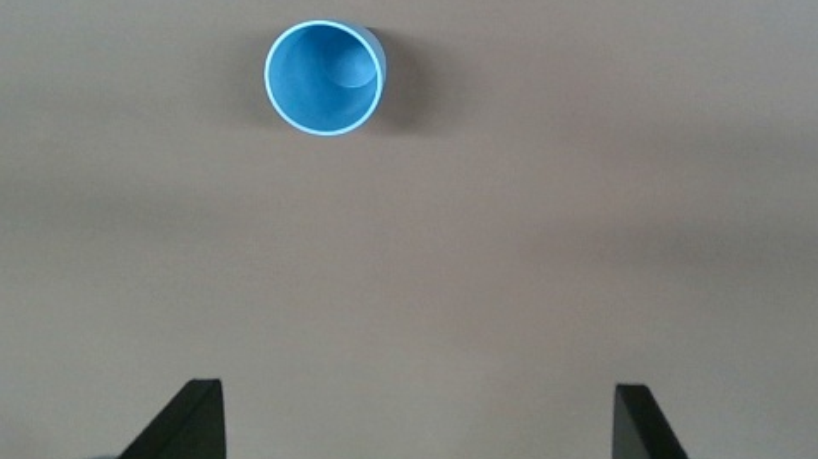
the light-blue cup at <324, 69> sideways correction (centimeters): left: 10.2
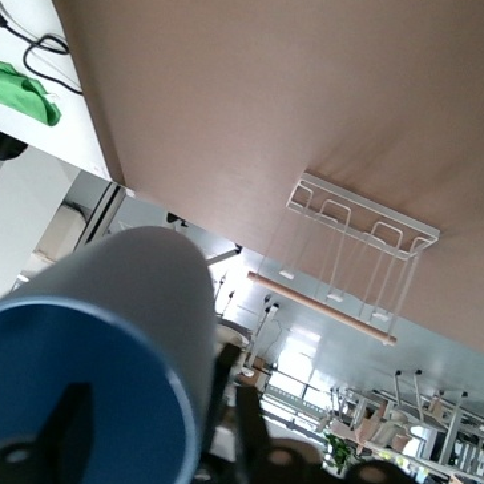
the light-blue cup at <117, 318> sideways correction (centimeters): left: 1.2
